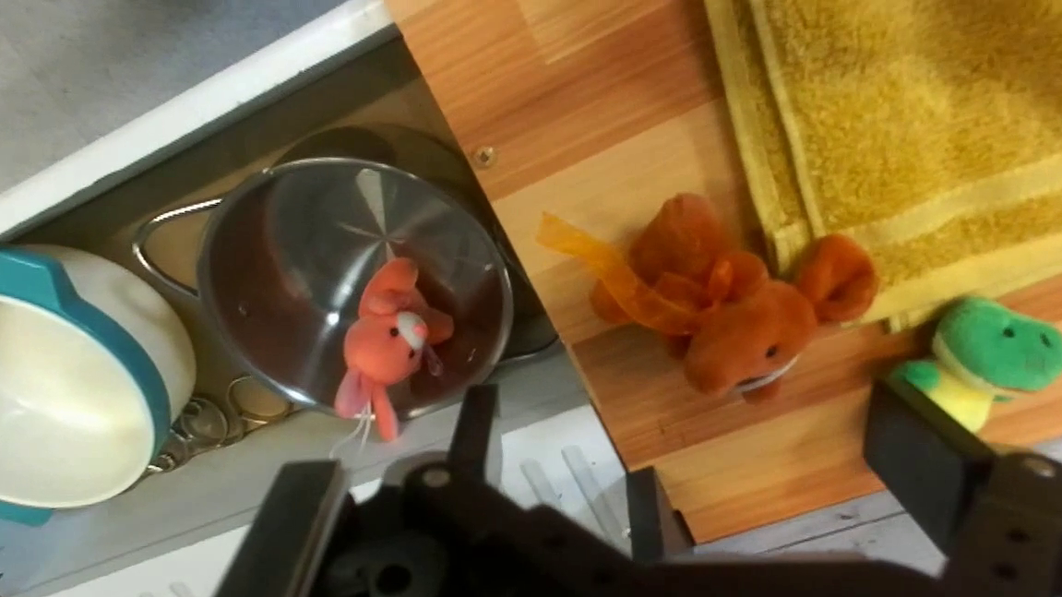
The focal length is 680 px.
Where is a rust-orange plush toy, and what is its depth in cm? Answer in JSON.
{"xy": [692, 287], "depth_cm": 20.0}
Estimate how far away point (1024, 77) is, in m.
0.187
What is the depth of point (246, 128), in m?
0.310
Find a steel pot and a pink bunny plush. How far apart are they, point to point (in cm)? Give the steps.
Steel pot: pixel (323, 215), depth ≈ 31.5 cm
Pink bunny plush: pixel (397, 328), depth ≈ 31.5 cm
Gap across the image ≈ 6.3 cm
Depth gap = 31.5 - 31.5 = 0.0 cm
Total distance = sqrt(gap across the image^2 + depth gap^2) = sqrt(6.3^2 + 0.0^2) = 6.3 cm
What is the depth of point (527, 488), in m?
0.284
